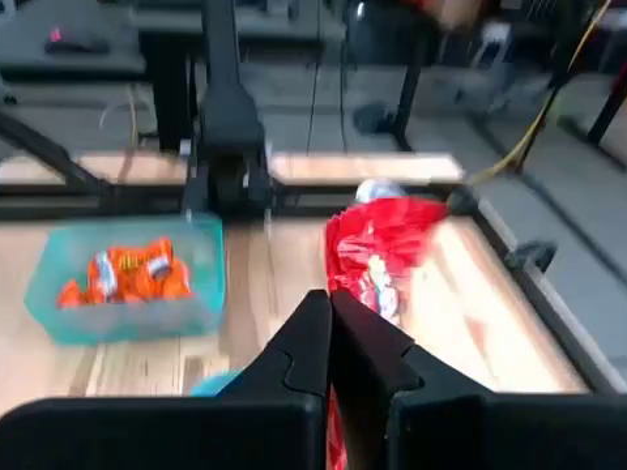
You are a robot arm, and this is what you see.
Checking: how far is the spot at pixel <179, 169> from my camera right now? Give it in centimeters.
68.3

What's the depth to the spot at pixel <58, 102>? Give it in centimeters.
267.6

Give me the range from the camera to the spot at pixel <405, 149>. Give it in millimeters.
2640

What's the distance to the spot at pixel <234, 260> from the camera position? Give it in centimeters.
53.8

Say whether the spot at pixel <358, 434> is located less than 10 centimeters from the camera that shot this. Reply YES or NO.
YES.

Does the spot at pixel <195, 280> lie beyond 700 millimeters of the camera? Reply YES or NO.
NO.

